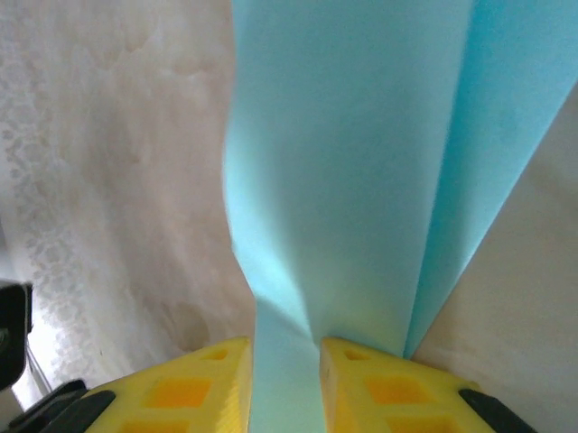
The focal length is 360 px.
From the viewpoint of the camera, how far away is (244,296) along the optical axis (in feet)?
0.385

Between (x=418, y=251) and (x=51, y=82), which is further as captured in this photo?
(x=51, y=82)

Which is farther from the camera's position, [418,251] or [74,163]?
[74,163]

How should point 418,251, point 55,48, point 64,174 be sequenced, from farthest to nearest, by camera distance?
point 64,174 > point 55,48 > point 418,251

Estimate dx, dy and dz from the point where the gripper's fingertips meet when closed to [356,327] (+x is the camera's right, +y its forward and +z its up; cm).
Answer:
(1.5, -0.8, 0.9)

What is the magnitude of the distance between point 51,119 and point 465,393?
272 mm

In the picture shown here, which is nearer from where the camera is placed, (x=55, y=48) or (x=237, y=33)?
(x=237, y=33)

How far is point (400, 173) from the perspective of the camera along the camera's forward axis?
7.1 centimetres

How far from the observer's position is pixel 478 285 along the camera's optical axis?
2.55 inches

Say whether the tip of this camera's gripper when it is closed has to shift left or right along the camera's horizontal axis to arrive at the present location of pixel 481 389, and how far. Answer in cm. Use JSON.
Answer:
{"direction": "right", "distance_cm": 3.7}

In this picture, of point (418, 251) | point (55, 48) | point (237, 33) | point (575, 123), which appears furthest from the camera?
point (55, 48)

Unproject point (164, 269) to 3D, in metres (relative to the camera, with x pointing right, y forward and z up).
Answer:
(-0.055, 0.156, -0.022)

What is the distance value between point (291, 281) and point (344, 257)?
2.0cm

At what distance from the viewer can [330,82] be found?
0.077 metres

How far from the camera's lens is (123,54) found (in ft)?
0.468

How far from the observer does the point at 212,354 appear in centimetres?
7.9

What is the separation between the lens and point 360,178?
0.253 feet

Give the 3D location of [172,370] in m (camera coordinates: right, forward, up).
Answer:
(-0.024, 0.072, -0.031)

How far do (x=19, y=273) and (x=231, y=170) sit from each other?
54.0 centimetres

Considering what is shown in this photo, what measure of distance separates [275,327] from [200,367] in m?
0.035

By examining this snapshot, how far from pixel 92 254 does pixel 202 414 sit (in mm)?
206

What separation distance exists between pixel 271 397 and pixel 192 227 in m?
0.065

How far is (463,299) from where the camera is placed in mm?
67

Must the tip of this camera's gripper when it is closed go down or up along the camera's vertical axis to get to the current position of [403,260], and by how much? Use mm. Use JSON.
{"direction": "up", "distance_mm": 27}

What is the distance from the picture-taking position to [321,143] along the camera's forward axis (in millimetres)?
82

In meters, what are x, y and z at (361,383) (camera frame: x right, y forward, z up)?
(0.014, 0.066, -0.031)

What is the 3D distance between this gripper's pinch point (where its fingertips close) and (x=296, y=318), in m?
0.009
